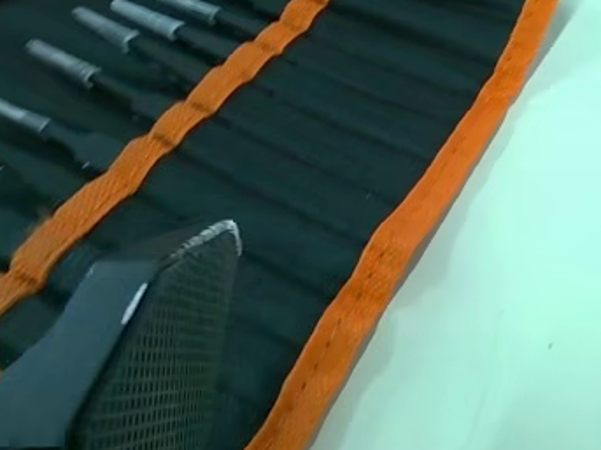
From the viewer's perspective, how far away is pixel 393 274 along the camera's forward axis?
154mm

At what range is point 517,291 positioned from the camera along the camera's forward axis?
161 mm

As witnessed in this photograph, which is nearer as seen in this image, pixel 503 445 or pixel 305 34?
pixel 503 445

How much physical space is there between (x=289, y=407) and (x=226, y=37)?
0.412ft

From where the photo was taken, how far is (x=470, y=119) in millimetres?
187

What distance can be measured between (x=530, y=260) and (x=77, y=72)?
0.447 feet

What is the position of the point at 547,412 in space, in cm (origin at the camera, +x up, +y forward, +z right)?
(-3.9, 14.0, 5.1)

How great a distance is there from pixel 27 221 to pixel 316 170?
2.72 inches

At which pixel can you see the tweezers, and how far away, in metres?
(20, 114), 0.198 metres

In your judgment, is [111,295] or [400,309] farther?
[400,309]

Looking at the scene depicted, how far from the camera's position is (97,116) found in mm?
198

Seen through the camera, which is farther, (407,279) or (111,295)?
(407,279)

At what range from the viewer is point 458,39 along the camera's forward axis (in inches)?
8.05

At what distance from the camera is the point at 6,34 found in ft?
0.730

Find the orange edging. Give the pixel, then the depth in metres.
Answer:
(419, 223), 0.163 metres

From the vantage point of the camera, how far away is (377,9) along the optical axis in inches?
8.49

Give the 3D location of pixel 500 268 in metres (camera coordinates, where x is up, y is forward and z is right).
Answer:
(-0.011, 0.165, 0.049)

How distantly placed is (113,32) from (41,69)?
0.91 inches

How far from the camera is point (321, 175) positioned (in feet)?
0.578
